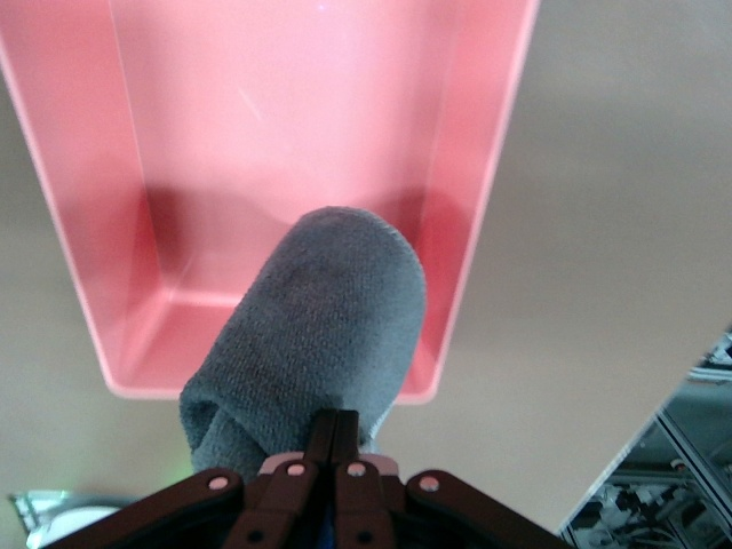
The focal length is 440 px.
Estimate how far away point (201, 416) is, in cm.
16.5
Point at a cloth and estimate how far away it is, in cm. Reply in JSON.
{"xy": [321, 334], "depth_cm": 17.4}
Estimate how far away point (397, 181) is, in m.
0.350
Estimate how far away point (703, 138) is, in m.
0.348
